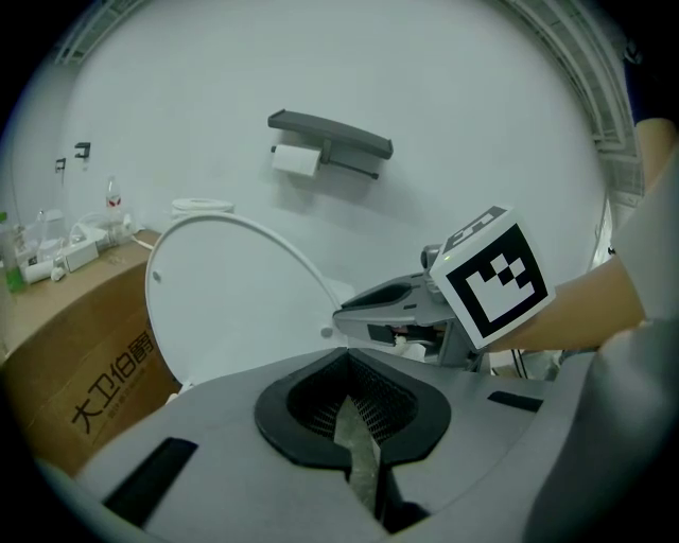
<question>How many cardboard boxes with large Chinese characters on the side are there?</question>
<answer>One</answer>
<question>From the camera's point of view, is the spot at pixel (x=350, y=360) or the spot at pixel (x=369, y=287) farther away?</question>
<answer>the spot at pixel (x=369, y=287)</answer>
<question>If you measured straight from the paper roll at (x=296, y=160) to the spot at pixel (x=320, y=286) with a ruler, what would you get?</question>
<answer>30.1 centimeters</answer>
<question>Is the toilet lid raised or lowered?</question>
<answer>The toilet lid is raised.</answer>
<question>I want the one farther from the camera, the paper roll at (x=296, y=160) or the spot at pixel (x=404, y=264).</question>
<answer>the spot at pixel (x=404, y=264)</answer>
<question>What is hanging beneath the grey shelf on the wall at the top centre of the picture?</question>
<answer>A roll of white paper</answer>
